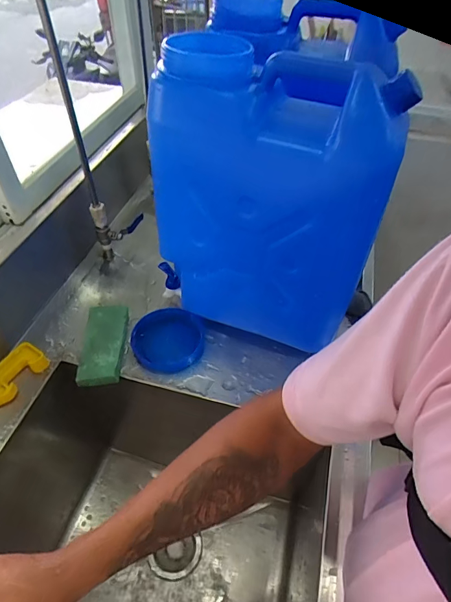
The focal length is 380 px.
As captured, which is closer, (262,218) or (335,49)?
(262,218)

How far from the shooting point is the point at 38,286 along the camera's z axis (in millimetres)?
692

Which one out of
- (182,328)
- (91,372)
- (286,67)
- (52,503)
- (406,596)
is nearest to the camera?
(406,596)

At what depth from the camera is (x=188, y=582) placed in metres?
0.758

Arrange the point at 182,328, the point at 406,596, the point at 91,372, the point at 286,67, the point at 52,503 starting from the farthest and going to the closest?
the point at 52,503, the point at 182,328, the point at 91,372, the point at 286,67, the point at 406,596

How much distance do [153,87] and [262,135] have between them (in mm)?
141

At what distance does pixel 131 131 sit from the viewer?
35.16 inches

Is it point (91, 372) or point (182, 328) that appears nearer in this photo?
point (91, 372)

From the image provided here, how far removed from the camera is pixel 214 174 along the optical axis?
483 mm

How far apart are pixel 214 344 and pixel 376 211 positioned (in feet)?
1.130

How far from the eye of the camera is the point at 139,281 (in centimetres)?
76.0

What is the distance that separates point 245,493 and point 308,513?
1.916ft

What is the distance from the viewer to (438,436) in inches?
8.87

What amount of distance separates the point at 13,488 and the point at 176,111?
85.9 cm

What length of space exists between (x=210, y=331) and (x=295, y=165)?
0.342 m

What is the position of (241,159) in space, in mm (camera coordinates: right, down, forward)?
(19, -170, 460)

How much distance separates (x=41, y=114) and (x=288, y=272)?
792mm

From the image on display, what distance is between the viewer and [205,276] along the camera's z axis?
1.992 feet

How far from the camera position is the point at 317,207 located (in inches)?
18.48

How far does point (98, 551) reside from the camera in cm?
31.7

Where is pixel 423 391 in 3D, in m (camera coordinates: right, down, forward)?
(0.121, 0.055, 0.235)

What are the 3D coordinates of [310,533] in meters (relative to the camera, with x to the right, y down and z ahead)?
(0.182, 0.499, 0.826)

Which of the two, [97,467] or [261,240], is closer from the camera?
[261,240]
